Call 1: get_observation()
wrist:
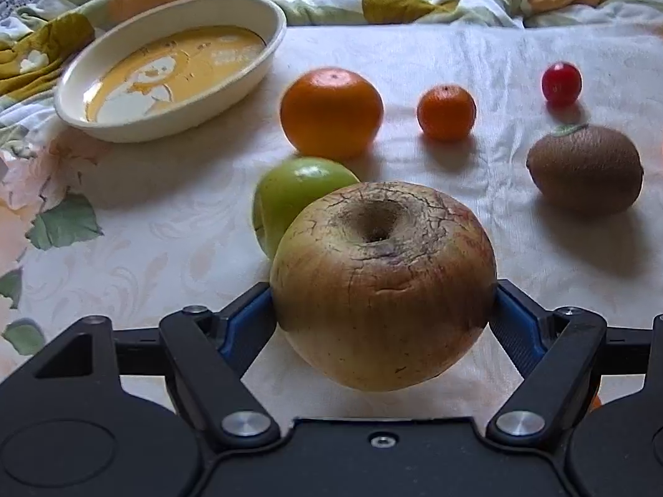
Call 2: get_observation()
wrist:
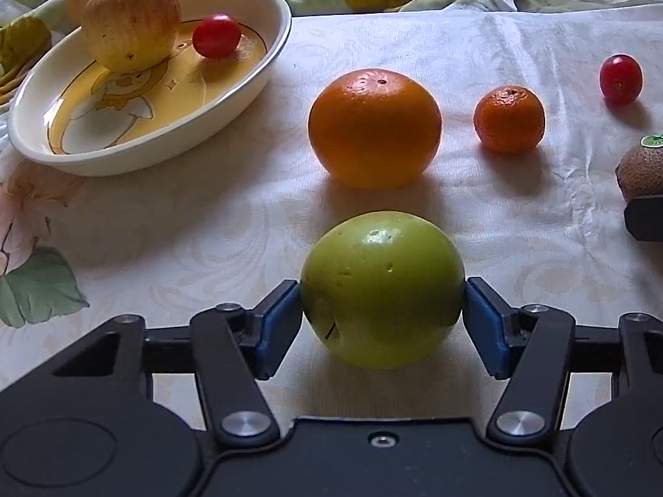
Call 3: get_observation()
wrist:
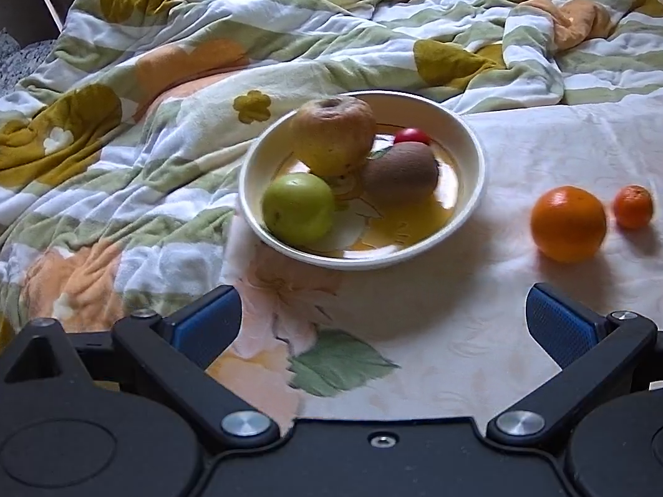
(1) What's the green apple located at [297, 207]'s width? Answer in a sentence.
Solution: From the image, the width of the green apple located at [297, 207] is estimated at 0.053 metres.
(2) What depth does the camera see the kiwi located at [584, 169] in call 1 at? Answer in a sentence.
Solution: The estimated depth of the kiwi located at [584, 169] in call 1 from the camera is 0.214 metres.
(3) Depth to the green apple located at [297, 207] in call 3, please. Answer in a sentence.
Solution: The green apple located at [297, 207] in call 3 sits 0.312 metres from the camera.
